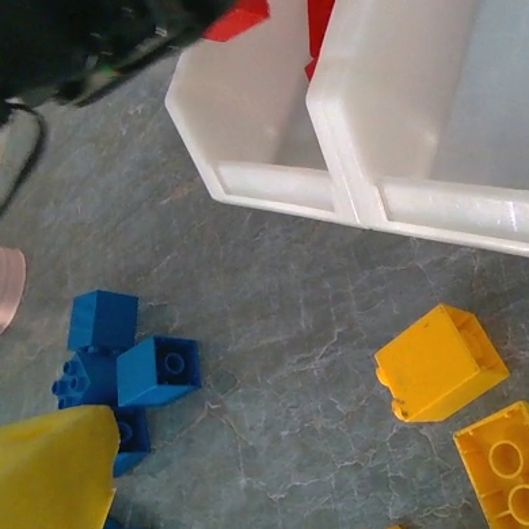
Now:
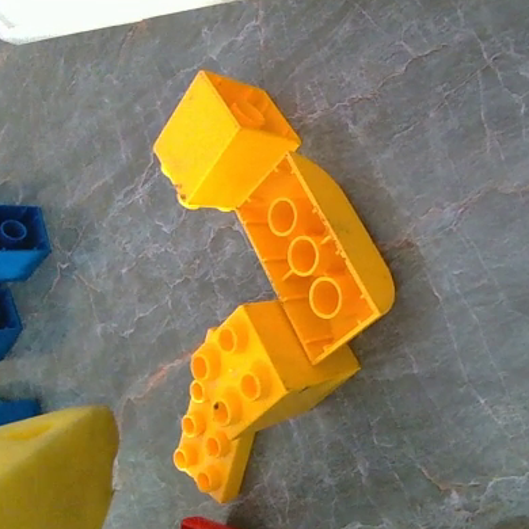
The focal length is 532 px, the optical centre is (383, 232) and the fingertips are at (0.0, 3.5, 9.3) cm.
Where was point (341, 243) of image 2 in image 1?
out of view
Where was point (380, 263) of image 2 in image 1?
out of view
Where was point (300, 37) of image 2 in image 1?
[518, 278]
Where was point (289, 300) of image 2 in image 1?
out of view
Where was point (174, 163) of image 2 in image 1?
[398, 379]
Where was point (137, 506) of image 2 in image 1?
out of view
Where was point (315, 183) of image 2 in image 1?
out of view
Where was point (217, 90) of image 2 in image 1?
[455, 324]
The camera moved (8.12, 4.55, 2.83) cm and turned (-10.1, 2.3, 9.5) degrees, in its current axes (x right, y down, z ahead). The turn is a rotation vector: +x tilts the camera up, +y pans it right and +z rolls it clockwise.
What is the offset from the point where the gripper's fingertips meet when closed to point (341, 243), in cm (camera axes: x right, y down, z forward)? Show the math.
Same point in image 1: out of view, so can't triangulate
Estimated depth ≈ 16.4 cm
Right of the camera = (x - centre x) * depth / focal length = (341 - 383) * 16.4 / 532 = -1.3 cm
Down from the camera = (y - centre y) * depth / focal length = (243 - 232) * 16.4 / 532 = 0.3 cm
Offset = (right, down, depth) - fingertips = (-1.3, 0.3, 16.4) - (0.0, 3.5, 9.3) = (-1.3, -3.2, 7.1) cm
Between the fingers? no
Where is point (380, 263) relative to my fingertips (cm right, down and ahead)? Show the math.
Same point in image 1: out of view, so can't triangulate
Estimated depth ≈ 17.2 cm
Right of the camera = (x - centre x) * depth / focal length = (380 - 383) * 17.2 / 532 = -0.1 cm
Down from the camera = (y - centre y) * depth / focal length = (263 - 232) * 17.2 / 532 = 1.0 cm
Offset = (right, down, depth) - fingertips = (-0.1, 1.0, 17.2) - (0.0, 3.5, 9.3) = (-0.1, -2.5, 7.9) cm
Between the fingers? no
